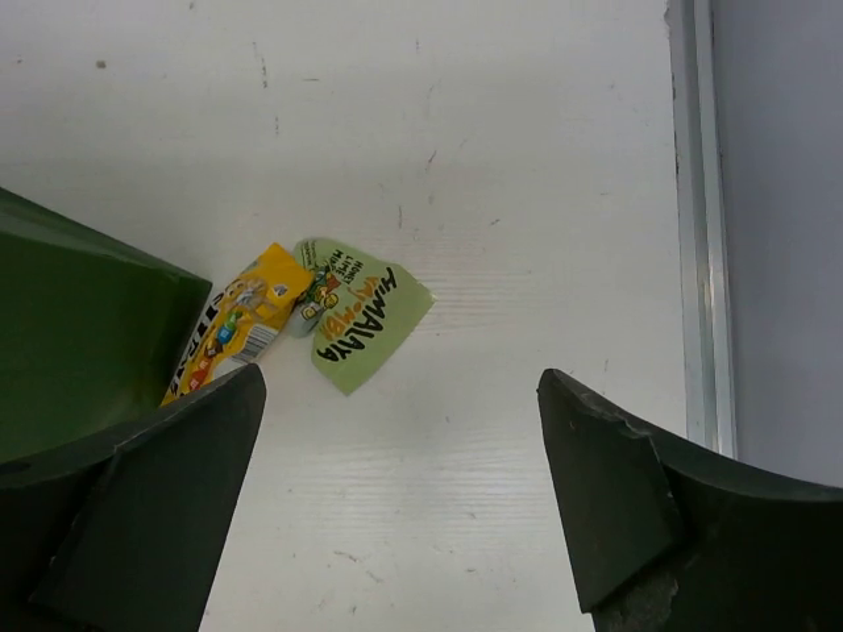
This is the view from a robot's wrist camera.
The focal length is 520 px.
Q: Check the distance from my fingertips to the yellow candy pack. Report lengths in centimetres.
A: 18 centimeters
